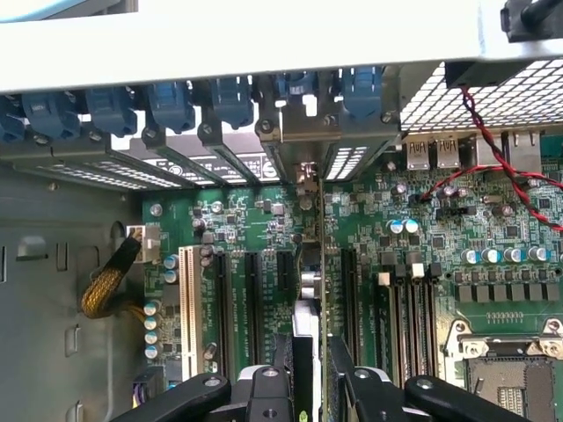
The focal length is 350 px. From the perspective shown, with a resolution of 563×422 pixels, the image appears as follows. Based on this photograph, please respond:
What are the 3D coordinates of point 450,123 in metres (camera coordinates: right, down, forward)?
(0.087, -0.047, 0.176)

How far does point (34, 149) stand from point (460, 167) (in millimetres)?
214

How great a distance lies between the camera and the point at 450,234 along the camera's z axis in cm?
21.9

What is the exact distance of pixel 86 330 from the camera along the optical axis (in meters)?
0.181

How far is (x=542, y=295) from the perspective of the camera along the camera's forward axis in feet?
0.681

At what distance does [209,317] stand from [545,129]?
0.749ft

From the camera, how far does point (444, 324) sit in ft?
0.710

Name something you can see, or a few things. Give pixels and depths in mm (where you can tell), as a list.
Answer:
- gpu (309, 303)
- motherboard (422, 255): 219 mm
- yellow braided cable (106, 286)

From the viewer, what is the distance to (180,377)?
0.222m

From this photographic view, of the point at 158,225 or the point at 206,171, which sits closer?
the point at 206,171

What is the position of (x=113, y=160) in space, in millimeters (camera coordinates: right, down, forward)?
(-67, -22, 137)

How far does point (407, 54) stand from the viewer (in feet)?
0.246

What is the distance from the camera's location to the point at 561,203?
0.703 ft

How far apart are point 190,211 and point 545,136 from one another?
0.224 m

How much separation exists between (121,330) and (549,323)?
0.264 metres

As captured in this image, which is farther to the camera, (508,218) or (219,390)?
(508,218)

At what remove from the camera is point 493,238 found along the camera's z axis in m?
0.217

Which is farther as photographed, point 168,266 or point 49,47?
point 168,266
